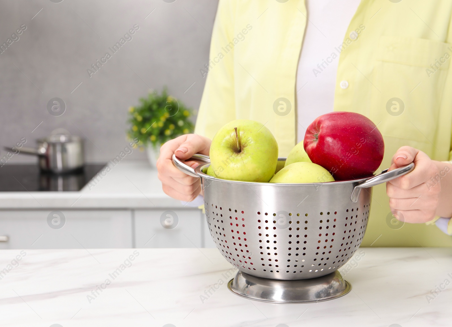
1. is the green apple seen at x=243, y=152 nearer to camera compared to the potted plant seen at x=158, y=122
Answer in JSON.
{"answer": true}
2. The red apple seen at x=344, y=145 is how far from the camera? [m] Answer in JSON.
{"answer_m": 0.811}
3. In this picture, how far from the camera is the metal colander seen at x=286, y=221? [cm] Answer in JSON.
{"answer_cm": 76.7}
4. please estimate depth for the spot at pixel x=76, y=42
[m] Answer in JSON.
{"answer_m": 2.172}
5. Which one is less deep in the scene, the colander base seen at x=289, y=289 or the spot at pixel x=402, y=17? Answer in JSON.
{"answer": "colander base seen at x=289, y=289"}
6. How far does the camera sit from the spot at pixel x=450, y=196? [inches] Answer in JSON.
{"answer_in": 36.2}
